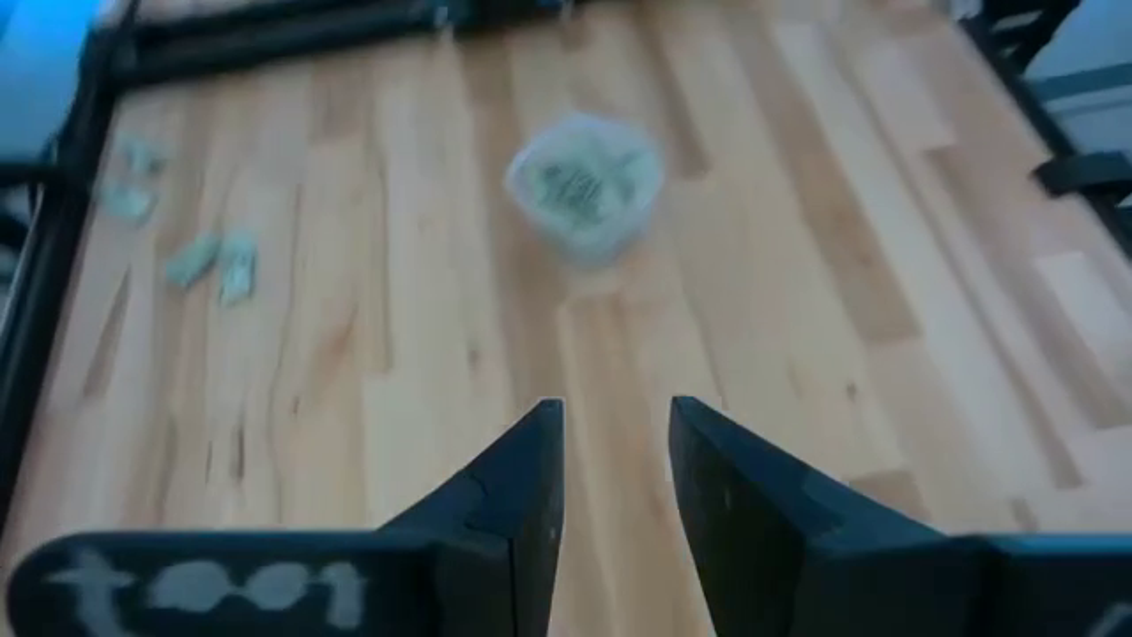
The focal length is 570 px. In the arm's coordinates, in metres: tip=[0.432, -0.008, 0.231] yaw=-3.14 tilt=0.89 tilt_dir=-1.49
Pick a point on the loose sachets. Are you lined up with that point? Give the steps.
Loose sachets: at (237, 266)
Going straight down, the gripper lands at: (632, 579)
Error right in the image: about -0.276 m
Error up in the image: about 0.209 m
Image right, in the arm's axes = (cos(yaw), sin(yaw)) = (cos(-3.14), sin(-3.14)) = (-1.000, -0.002)
Image up, in the arm's axes = (-sin(yaw), cos(yaw)) = (0.002, -1.000)
Move = error right * image right + error up * image up = -0.276 * (-1.000, -0.002) + 0.209 * (0.002, -1.000) = (0.276, -0.208) m
New position = tip + move = (0.432, -0.008) + (0.276, -0.208) = (0.708, -0.216) m
Length of the move = sqrt(0.276^2 + (-0.208)^2) = 0.346 m
Lined up (within 0.02 m)? 0.346 >= 0.02, so no
